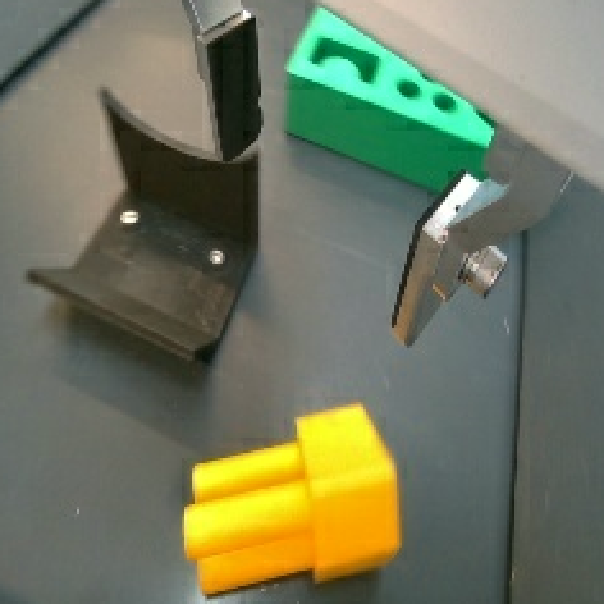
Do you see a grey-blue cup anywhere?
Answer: Nope.
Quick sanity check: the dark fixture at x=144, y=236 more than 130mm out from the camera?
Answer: Yep.
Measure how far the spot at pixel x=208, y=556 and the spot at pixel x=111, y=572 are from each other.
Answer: The distance is about 71mm.
